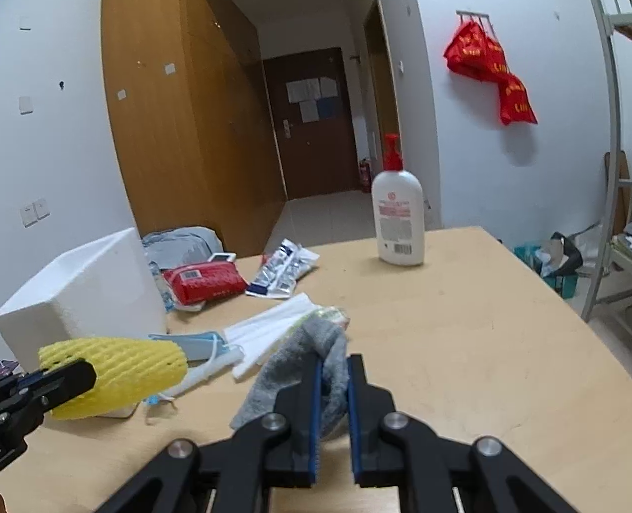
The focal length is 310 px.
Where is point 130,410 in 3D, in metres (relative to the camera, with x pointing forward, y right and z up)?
(0.264, -0.213, -0.167)

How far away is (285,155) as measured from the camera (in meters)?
4.014

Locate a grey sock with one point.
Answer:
(296, 368)

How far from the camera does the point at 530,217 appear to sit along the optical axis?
1.542 meters

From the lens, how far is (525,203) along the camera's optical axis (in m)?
1.509

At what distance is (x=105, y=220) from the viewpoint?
1.447 meters

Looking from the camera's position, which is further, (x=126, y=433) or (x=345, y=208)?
(x=345, y=208)

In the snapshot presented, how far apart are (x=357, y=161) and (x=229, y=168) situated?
2.391 meters

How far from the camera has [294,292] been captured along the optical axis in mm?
454

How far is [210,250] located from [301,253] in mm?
1296

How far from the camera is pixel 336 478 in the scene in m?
0.185

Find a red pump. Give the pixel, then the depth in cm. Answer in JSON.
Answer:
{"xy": [392, 160], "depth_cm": 41.2}

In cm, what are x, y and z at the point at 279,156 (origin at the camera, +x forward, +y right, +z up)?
(401.6, -50.8, 137.8)

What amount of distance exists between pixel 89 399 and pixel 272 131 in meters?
4.092

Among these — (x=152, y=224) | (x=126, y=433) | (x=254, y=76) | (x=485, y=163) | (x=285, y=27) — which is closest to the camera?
(x=126, y=433)

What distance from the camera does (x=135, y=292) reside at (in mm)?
332

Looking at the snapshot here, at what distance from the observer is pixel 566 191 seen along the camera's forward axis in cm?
145.1

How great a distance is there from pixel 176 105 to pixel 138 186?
1.826ft

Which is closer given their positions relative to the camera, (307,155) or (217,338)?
(217,338)

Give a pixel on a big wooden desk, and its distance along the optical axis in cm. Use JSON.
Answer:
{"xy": [481, 343], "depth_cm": 28.4}
